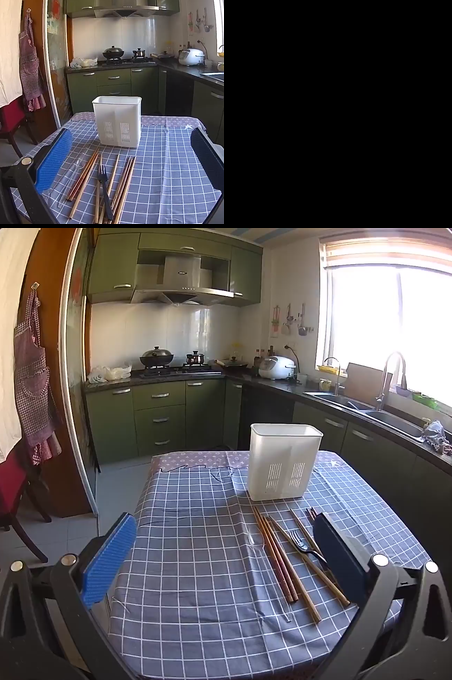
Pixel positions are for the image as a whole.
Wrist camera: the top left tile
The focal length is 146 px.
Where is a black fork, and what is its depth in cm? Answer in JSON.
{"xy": [104, 189], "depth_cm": 28.0}
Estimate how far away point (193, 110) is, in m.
1.217
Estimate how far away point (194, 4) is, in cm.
168.9
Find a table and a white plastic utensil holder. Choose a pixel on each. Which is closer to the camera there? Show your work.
Table: at (173, 170), depth ≈ 33.5 cm
White plastic utensil holder: at (118, 120), depth ≈ 42.3 cm
Comparison: 33.5 < 42.3
Closer to the camera: table
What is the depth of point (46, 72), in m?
1.235
